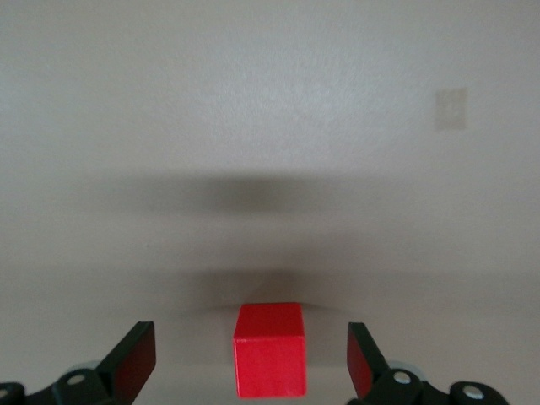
Report the point-to-point distance between pixel 477,223 and pixel 202,375. Measure in inches.

~10.3 inches

From this vantage point, how far off is pixel 202,375 in inches?

~11.2 inches

What's the z-distance of pixel 43,226 from the camera in inches?

~10.1 inches

